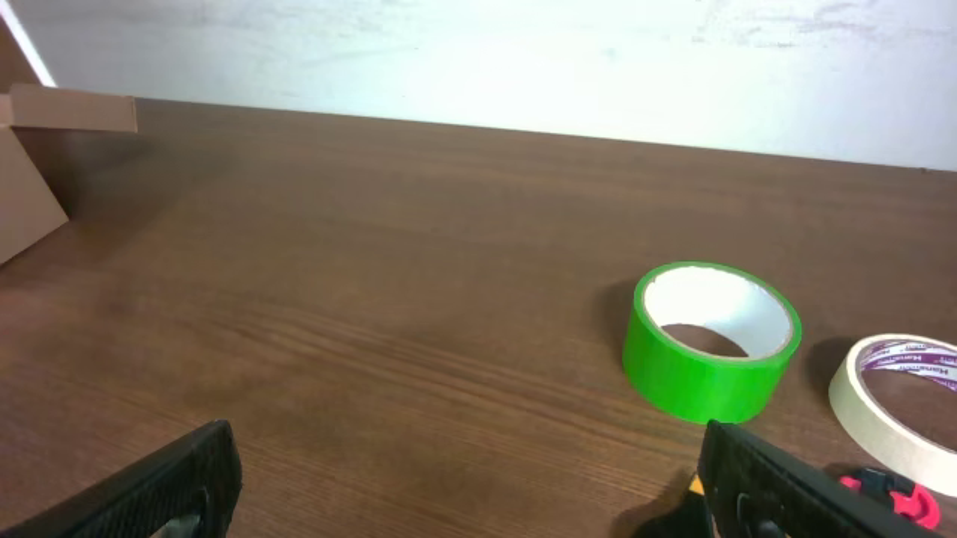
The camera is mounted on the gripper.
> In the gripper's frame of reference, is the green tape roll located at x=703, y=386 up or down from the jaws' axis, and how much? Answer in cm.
Down by 9.3 cm
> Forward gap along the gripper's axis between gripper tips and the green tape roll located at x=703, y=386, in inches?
5.4 in
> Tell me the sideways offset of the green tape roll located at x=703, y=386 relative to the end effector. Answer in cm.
Right by 12.1 cm
